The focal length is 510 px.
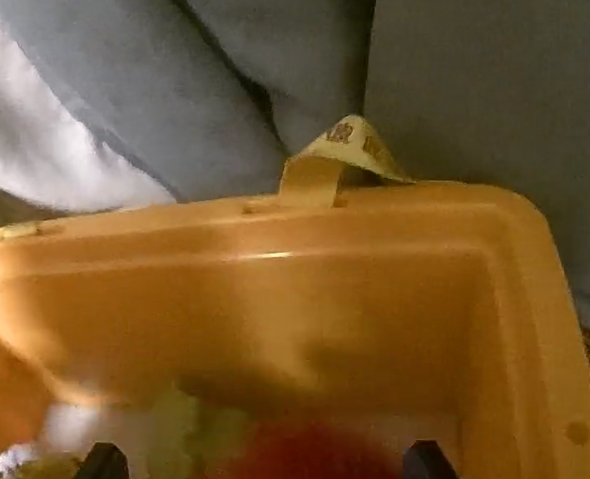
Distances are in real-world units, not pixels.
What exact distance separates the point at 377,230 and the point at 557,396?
0.087 meters

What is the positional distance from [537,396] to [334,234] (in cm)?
9.2

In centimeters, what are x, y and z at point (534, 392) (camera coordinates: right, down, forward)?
(6.5, 3.9, 12.3)

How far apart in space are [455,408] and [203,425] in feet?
0.414

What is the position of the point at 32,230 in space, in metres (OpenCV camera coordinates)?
(-0.118, -0.007, 0.212)

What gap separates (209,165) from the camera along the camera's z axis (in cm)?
23.2

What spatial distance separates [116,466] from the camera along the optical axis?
10.0cm

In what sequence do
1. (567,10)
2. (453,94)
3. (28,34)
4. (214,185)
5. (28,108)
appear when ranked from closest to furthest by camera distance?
(567,10)
(453,94)
(28,34)
(214,185)
(28,108)

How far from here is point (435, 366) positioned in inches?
8.73

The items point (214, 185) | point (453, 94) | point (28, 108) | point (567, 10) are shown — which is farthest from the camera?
point (28, 108)

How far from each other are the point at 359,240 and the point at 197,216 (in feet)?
0.203

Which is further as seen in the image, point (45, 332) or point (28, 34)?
point (45, 332)

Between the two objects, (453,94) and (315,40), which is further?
(315,40)

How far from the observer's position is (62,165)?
304 millimetres

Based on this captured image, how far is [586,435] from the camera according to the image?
104 millimetres

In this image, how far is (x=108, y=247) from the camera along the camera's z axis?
0.665ft

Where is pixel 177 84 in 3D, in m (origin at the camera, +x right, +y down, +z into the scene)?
(-0.047, -0.065, 0.201)

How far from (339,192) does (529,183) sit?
2.86 inches

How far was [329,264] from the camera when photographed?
0.625ft

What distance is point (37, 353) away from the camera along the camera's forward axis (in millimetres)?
259

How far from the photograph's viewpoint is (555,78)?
0.146 metres

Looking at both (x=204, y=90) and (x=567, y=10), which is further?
(x=204, y=90)

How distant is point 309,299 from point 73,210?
18.8cm
